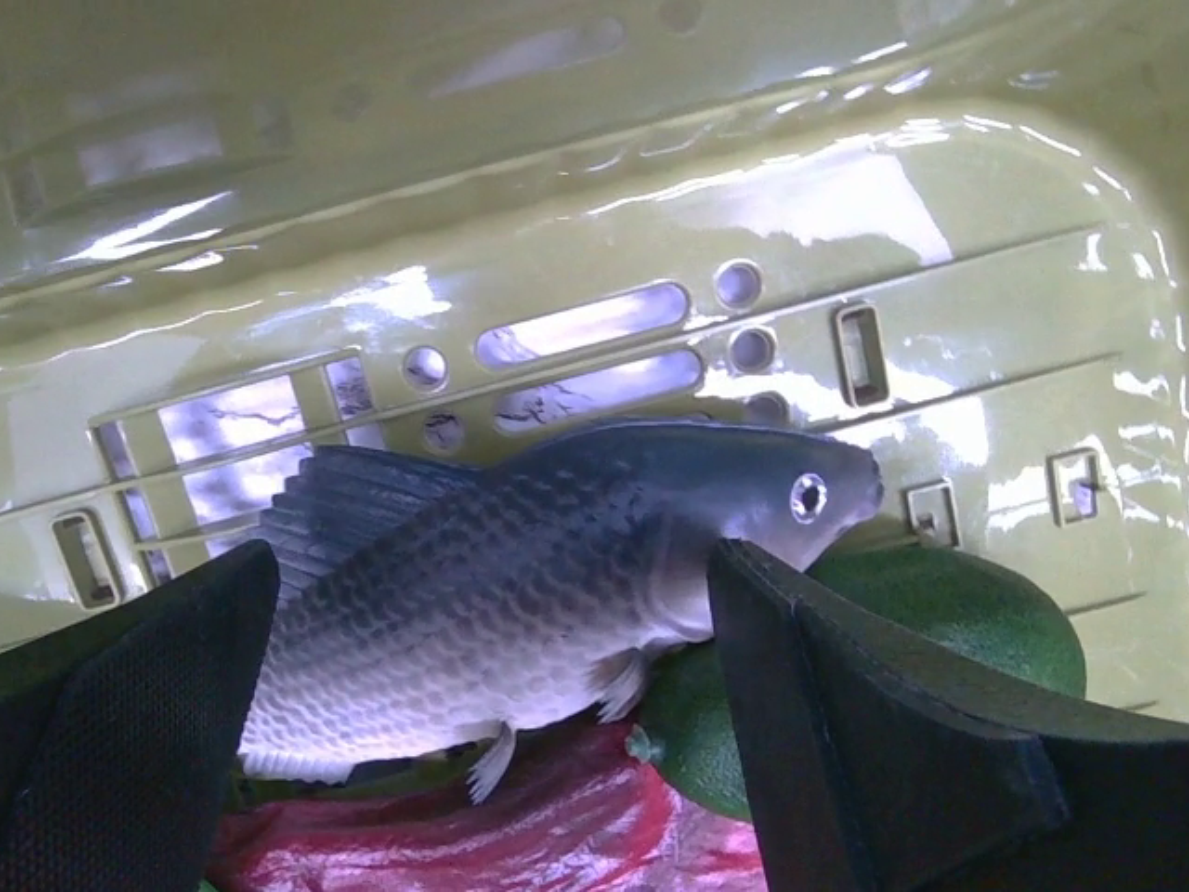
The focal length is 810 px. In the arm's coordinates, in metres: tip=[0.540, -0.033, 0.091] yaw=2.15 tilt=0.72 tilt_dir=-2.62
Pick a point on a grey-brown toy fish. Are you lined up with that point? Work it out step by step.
Grey-brown toy fish: pixel (493, 586)
Where the gripper would land if lowered straight down: (491, 547)
Gap right in the picture ≈ 0.000 m
Gap up in the picture ≈ -0.007 m
Picture right, in the arm's axes = (cos(yaw), sin(yaw)) = (cos(2.15), sin(2.15)) = (-0.547, 0.837)
Picture up, in the arm's axes = (-sin(yaw), cos(yaw)) = (-0.837, -0.547)
Move = gap right × picture right + gap up × picture up = 0.000 × (-0.547, 0.837) + (-0.007) × (-0.837, -0.547) = (0.006, 0.004) m
Goal = tip + move = (0.540, -0.033) + (0.006, 0.004) = (0.546, -0.029) m
Length of the move = √(0.006² + 0.004²) = 0.007 m
Lined up (within 0.02 m)? 0.007 < 0.02, so yes
